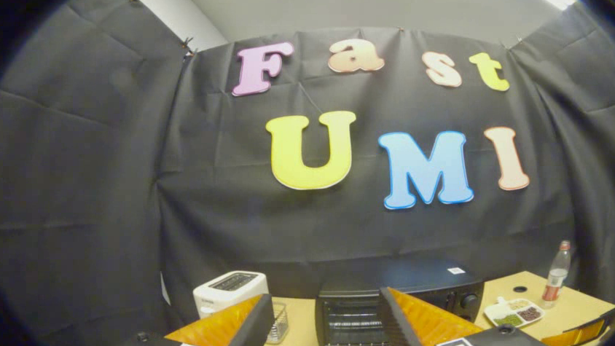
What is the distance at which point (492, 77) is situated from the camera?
2.816 feet

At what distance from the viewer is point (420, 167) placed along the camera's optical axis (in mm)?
798

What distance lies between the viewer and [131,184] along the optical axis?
0.72 metres

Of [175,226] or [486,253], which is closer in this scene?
[486,253]

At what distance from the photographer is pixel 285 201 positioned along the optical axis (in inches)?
33.44

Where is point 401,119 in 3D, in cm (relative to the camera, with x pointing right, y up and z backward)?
(37.5, 25.0, -87.0)

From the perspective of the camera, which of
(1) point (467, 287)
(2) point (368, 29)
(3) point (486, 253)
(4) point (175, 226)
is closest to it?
(1) point (467, 287)

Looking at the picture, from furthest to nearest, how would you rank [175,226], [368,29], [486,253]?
[368,29] > [175,226] > [486,253]

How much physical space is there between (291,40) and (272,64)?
0.24m

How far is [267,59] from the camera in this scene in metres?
1.11

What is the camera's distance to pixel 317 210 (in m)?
0.83

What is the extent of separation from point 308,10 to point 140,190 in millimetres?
2299

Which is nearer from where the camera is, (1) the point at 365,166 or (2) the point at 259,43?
(1) the point at 365,166

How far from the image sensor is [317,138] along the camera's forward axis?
0.91m

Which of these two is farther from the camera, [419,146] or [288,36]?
[288,36]

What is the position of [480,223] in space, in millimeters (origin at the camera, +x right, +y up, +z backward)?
(671, -212, -704)

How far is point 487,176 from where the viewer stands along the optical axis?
736 mm

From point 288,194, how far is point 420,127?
605mm

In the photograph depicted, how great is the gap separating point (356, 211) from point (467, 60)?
1127 mm

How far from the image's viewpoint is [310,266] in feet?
2.63

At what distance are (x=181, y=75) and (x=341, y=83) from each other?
0.88 m

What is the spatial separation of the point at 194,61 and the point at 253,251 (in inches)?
48.50

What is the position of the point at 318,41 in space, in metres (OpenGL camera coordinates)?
(0.046, 0.816, -1.079)
